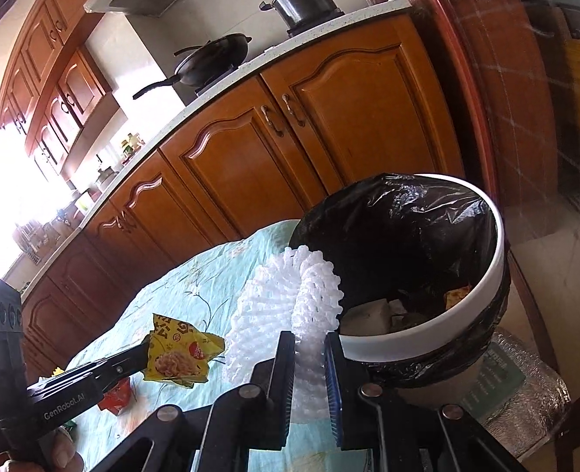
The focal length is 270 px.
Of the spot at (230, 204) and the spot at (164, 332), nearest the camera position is the spot at (164, 332).
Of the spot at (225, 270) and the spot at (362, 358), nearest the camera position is the spot at (362, 358).
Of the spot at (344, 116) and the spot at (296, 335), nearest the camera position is the spot at (296, 335).
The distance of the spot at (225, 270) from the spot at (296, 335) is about 29.4 cm.
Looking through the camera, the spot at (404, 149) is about 71.8 cm away.
